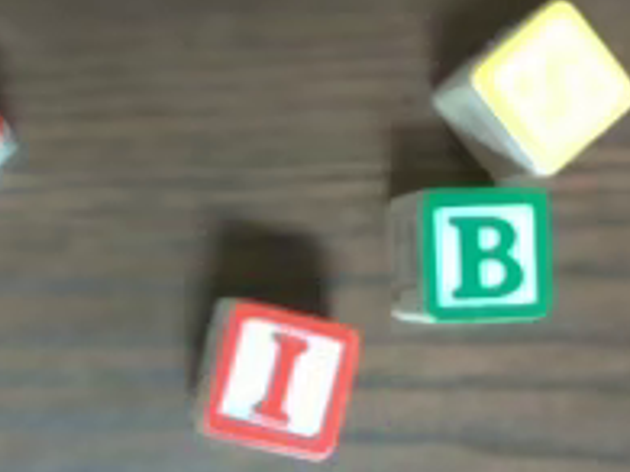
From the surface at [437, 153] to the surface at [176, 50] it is 71 mm.
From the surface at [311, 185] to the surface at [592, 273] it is 77 mm.
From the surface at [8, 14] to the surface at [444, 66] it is 110 mm.
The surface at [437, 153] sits 275 mm from the camera.
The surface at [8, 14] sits 254 mm from the camera.
